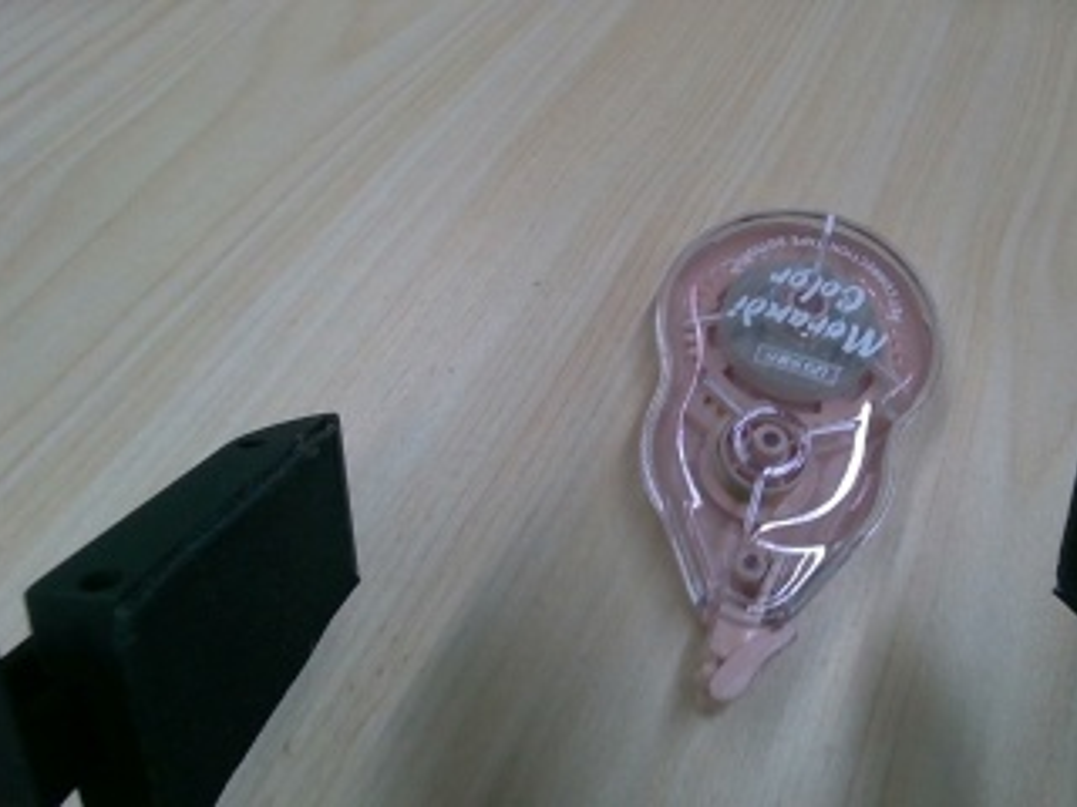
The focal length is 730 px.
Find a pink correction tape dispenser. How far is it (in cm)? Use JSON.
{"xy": [795, 324], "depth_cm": 13.5}
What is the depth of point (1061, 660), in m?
0.119
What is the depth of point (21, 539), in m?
0.118
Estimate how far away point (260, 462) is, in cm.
7.5
